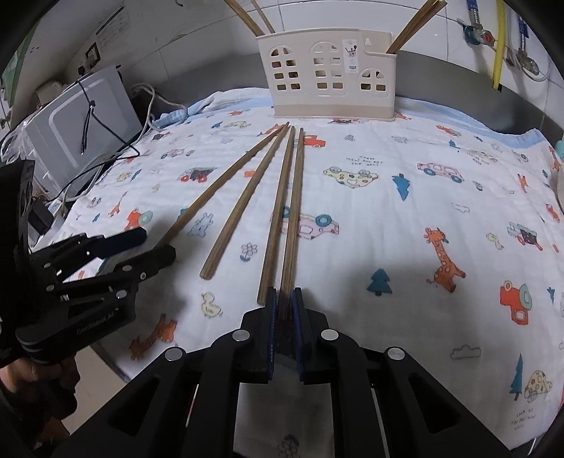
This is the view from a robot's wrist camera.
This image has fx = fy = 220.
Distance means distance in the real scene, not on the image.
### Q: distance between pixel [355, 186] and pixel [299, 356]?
5.9 in

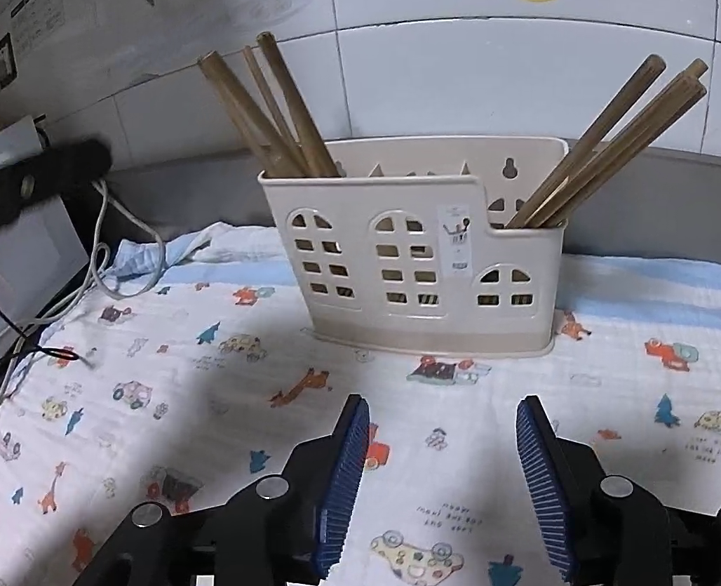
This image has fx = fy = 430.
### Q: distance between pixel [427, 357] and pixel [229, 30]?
14.4 in

